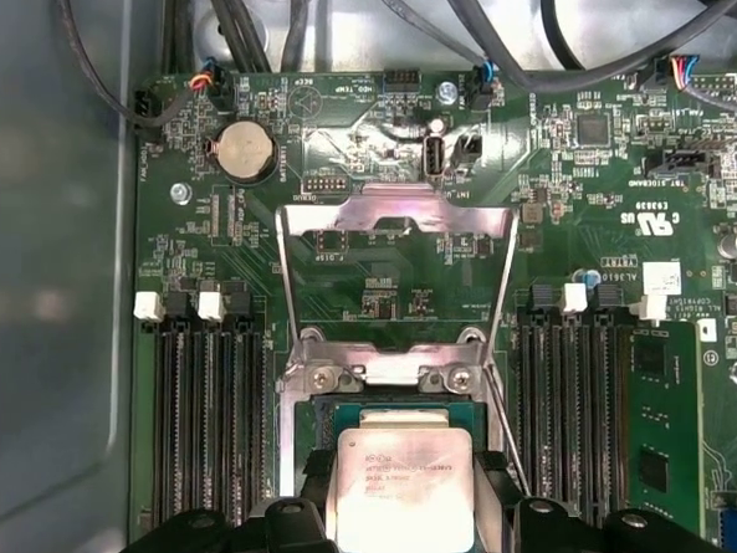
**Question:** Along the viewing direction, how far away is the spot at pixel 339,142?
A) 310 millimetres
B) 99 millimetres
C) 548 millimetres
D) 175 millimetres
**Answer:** D)

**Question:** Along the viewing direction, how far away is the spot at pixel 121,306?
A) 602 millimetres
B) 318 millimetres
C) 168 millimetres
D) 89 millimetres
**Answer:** C)

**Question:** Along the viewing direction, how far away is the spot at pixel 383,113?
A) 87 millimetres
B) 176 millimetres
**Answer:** B)

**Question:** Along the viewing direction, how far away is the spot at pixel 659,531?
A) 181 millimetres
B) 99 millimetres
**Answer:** B)

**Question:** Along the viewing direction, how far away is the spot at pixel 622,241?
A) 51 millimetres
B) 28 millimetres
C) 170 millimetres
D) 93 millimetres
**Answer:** C)

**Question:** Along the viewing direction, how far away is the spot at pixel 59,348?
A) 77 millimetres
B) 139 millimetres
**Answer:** B)

